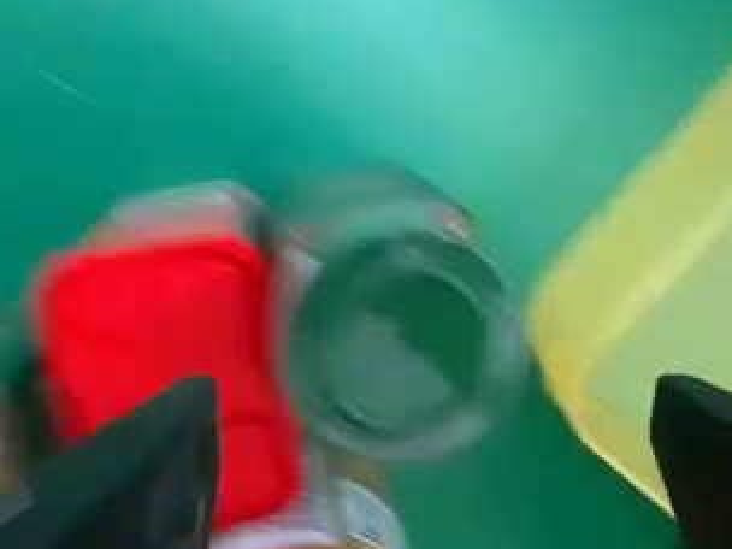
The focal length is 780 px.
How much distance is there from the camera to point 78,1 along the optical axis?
221 mm

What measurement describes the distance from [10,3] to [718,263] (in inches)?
9.40

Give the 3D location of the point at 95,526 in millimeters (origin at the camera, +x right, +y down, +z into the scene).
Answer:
(-23, 22, 67)

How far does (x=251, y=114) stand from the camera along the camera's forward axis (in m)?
0.236

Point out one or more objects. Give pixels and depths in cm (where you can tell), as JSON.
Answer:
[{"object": "grey-lidded jar", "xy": [403, 331], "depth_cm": 14.7}, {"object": "red pack", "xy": [162, 369]}]

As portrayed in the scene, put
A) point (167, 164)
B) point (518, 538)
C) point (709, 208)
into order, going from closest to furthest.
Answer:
point (709, 208) → point (167, 164) → point (518, 538)

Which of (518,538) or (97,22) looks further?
(518,538)

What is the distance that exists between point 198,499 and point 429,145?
0.564 feet

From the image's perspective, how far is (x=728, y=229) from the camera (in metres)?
0.266

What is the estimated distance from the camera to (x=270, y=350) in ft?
0.539

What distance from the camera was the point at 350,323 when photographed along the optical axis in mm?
145

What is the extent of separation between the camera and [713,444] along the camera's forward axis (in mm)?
93

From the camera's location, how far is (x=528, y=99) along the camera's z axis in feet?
0.810

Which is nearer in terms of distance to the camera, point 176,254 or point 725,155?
point 176,254

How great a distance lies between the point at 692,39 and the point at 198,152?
16.1 cm

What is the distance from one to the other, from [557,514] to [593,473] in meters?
0.020

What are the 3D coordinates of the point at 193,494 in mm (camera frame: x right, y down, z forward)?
(-20, 26, 92)

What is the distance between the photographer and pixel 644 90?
0.824 feet
